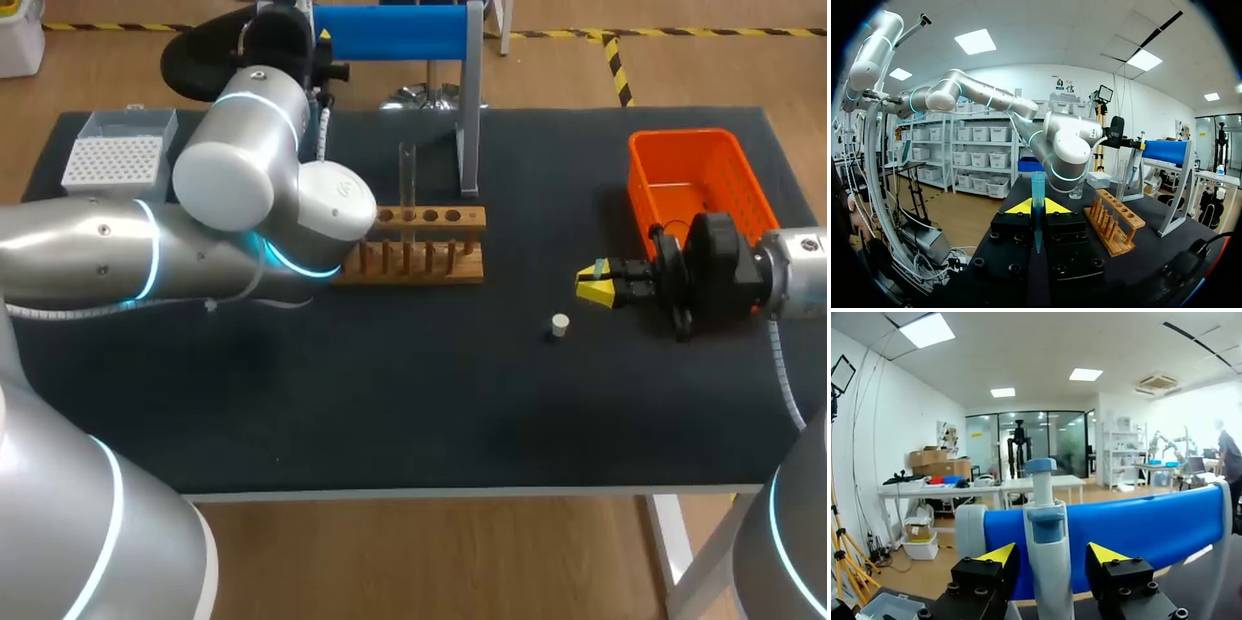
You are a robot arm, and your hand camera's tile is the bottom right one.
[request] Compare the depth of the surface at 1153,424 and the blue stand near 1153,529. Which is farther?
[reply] the surface at 1153,424
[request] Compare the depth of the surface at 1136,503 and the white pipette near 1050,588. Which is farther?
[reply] the surface at 1136,503
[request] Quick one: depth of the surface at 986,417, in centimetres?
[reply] 569.8 centimetres
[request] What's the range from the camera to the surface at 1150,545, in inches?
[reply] 4.6 inches
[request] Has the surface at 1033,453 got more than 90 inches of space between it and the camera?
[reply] yep
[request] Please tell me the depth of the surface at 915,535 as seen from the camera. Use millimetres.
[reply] 1487 millimetres
